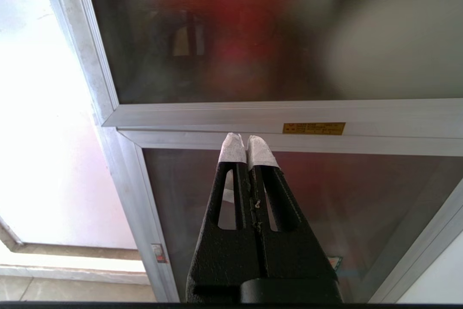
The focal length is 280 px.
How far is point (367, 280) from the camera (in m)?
0.666
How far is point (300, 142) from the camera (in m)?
0.411
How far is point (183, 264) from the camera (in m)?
0.674
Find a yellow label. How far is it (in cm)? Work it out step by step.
Pixel: (313, 127)
Opposite edges: (283, 128), (343, 128)
Span in the image = 343 - 283 = 60 px
Physical span ≈ 8.5 cm
Depth = focal length * physical span / span in the image = 280 * 8.5 / 60 = 39.7 cm
